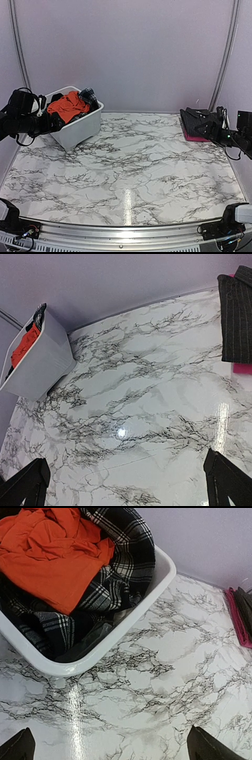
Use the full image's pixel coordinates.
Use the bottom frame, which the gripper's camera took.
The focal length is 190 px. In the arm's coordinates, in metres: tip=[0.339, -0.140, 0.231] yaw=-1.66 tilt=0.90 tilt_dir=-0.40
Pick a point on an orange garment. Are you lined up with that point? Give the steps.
Orange garment: at (47, 554)
Spot straight below the gripper: (63, 727)
Offset right in the image ≈ -0.060 m
Offset up in the image ≈ 0.222 m
Image right, in the arm's axes = (cos(yaw), sin(yaw)) = (cos(-1.66), sin(-1.66)) = (-0.089, -0.996)
Image up, in the arm's axes = (-sin(yaw), cos(yaw)) = (0.996, -0.089)
Move = offset right × image right + offset up × image up = -0.060 × (-0.089, -0.996) + 0.222 × (0.996, -0.089) = (0.226, 0.040) m
New position = tip + move = (0.339, -0.140) + (0.226, 0.040) = (0.565, -0.100) m
Length of the move = √(0.226² + 0.040²) = 0.230 m
Lined up (within 0.02 m)? 0.230 ≥ 0.02, so no
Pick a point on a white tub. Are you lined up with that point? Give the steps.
White tub: at (68, 668)
Spot straight below the gripper: (63, 727)
Offset right in the image ≈ -0.018 m (measured parallel to the ground, though from here the point appears right of the landing spot)
Offset up in the image ≈ 0.057 m
Image right, in the arm's axes = (cos(yaw), sin(yaw)) = (cos(-1.66), sin(-1.66)) = (-0.089, -0.996)
Image up, in the arm's axes = (-sin(yaw), cos(yaw)) = (0.996, -0.089)
Move = offset right × image right + offset up × image up = -0.018 × (-0.089, -0.996) + 0.057 × (0.996, -0.089) = (0.058, 0.013) m
New position = tip + move = (0.339, -0.140) + (0.058, 0.013) = (0.397, -0.127) m
Length of the move = √(0.058² + 0.013²) = 0.059 m
Lined up (within 0.02 m)? 0.059 ≥ 0.02, so no
